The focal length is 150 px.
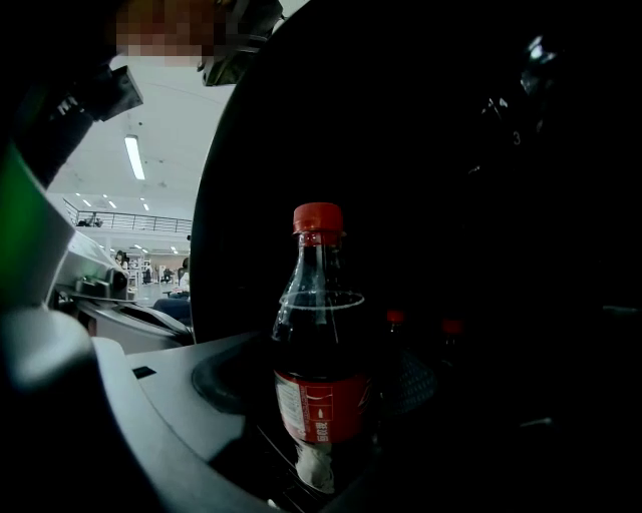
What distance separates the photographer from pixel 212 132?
1539 millimetres

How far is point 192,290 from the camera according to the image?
0.155 metres

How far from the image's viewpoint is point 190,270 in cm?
15.4
